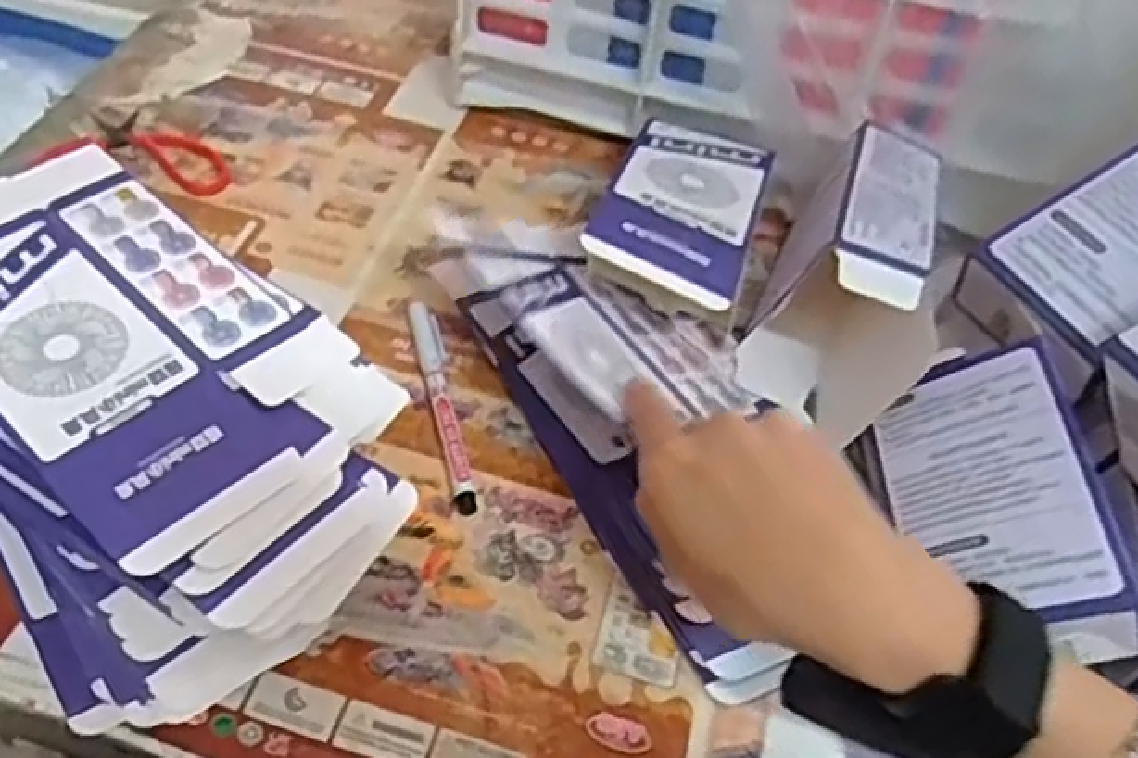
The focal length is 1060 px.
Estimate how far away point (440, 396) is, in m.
0.525
